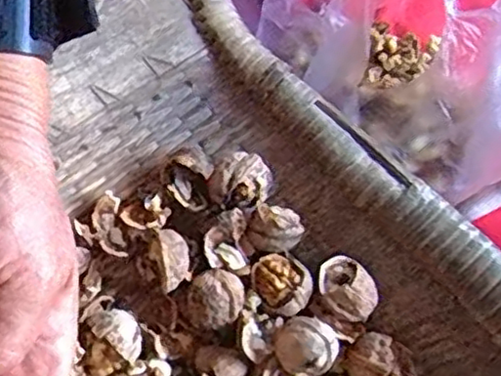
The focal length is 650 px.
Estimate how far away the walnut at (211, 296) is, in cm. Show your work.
Endpoints: (215, 268), (215, 330)
Real size ≈ 3.3 cm
Size in pixels = 330 − 268 = 62 px
Distance from the camera = focal length × real size / size in pixels = 650 × 3.3 / 62 = 34.6 cm
